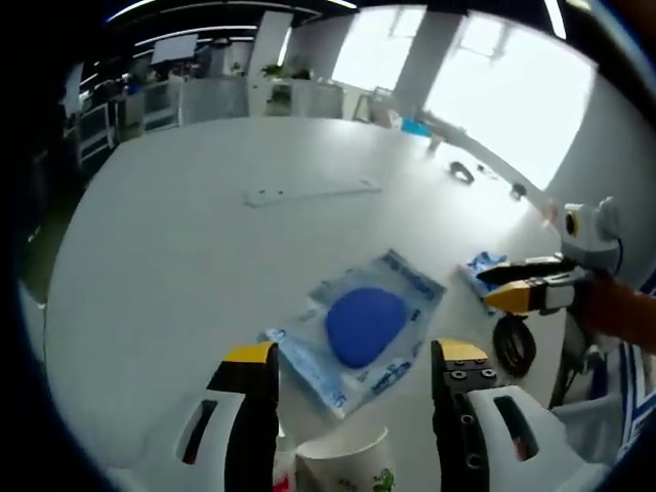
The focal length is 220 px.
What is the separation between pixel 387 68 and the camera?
93.57 inches

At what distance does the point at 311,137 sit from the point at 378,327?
1.987 feet

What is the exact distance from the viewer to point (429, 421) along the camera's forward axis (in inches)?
6.60

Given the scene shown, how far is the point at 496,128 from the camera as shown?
1.642 meters

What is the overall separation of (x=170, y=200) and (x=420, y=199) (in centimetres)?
54.4

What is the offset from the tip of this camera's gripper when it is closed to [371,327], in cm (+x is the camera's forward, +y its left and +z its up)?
(10.0, -2.8, -3.1)

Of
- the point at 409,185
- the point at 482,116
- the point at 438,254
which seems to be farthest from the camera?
the point at 482,116

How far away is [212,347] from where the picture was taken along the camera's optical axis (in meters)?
0.168

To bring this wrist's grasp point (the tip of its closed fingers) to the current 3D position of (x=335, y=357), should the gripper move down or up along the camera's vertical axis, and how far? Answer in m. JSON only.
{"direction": "down", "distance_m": 0.052}

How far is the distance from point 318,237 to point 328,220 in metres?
0.044

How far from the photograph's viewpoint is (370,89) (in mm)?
2783

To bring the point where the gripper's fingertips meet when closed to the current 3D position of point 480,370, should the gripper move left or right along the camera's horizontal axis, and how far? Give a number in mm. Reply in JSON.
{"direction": "right", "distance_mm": 60}

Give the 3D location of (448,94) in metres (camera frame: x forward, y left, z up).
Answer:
(1.909, -1.207, 1.893)

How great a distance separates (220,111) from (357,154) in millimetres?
1144

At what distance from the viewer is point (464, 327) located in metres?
0.270

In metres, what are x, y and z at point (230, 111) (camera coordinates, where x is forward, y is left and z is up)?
(1.062, 0.783, 0.934)

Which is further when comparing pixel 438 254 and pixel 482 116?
pixel 482 116

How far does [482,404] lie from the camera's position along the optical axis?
2.02 inches

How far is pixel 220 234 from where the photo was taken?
266 millimetres

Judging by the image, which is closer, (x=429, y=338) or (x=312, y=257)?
(x=429, y=338)

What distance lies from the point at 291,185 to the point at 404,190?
279mm

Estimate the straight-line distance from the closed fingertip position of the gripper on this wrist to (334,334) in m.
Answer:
0.089

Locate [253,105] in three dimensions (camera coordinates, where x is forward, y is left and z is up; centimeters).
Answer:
(210.2, 119.6, 185.9)

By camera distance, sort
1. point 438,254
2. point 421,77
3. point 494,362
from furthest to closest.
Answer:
1. point 421,77
2. point 438,254
3. point 494,362

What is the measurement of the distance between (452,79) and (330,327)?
9.641 feet

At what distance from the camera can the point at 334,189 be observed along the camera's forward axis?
16.62 inches

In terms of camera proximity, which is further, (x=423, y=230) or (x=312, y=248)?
(x=423, y=230)
